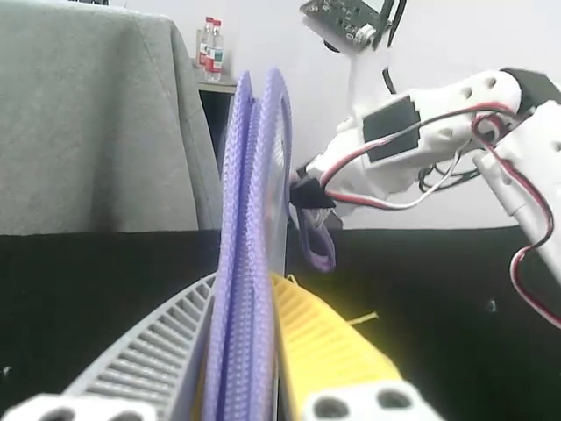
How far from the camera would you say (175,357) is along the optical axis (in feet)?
0.29

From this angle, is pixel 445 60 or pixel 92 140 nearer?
pixel 92 140

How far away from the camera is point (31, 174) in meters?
0.54

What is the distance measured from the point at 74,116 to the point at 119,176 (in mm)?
101

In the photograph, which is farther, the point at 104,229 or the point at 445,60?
the point at 445,60

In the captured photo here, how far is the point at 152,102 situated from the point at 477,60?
715 mm

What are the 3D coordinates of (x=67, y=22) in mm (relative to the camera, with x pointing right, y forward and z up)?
(-257, 505, 230)

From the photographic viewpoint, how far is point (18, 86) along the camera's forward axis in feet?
1.66

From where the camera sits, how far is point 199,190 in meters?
0.66

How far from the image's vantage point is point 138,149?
58.9 centimetres

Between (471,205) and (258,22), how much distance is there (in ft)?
3.95

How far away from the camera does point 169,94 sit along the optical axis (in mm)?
582

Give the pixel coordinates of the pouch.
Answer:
(250, 263)

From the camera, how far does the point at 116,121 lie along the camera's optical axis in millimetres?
567

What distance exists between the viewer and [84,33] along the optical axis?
1.696 ft

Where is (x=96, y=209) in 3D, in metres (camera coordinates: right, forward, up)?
(-0.256, 0.589, -0.006)

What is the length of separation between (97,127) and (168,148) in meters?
0.10
